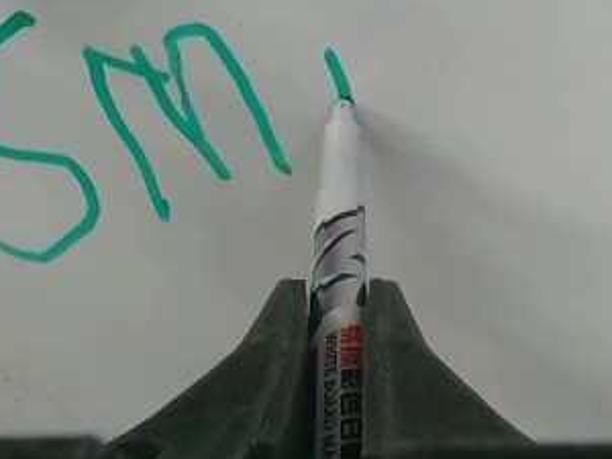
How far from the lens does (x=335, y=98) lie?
0.18 meters

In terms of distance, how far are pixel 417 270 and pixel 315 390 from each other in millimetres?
85

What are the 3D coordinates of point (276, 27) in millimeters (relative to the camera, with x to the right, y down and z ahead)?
(-6, -43, 169)

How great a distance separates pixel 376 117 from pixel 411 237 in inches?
1.31

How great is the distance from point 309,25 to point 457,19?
0.03 meters

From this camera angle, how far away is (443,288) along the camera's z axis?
7.95 inches

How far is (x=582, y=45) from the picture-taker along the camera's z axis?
161 millimetres

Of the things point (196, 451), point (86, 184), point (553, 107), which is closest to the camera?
point (196, 451)

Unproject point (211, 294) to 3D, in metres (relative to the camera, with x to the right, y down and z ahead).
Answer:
(-0.025, 0.017, 0.215)

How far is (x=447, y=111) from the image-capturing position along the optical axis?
0.572 feet

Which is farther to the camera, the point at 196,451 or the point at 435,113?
the point at 435,113

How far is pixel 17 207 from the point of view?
20.8cm

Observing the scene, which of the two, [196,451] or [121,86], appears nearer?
[196,451]

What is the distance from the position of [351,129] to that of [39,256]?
0.09m

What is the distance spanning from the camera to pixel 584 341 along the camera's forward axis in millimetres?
205

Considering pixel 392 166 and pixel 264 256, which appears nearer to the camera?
pixel 392 166

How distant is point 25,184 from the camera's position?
0.666ft

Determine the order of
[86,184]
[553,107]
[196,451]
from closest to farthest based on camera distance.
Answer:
[196,451], [553,107], [86,184]

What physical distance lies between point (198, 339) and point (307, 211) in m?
0.06

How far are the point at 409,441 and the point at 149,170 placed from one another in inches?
5.13

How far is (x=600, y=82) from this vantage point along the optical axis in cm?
16.5

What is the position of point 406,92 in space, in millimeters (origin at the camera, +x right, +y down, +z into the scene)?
(22, -30, 173)

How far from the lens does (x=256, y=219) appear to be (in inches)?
7.81
